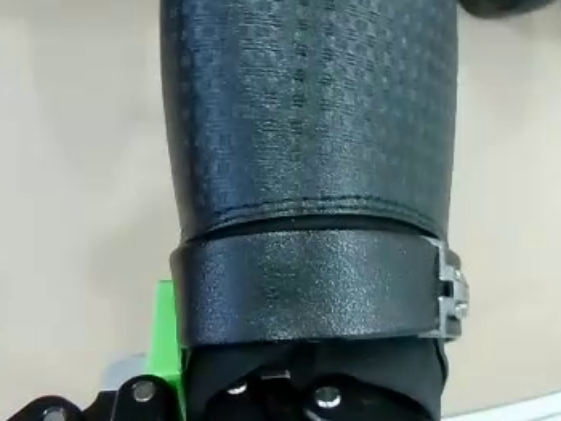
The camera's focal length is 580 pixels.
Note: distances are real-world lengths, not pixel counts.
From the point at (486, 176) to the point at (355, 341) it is 335 mm.
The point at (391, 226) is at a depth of 117 mm.
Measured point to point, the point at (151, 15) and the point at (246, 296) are 299 mm apart.
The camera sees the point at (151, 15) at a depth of 359 mm.
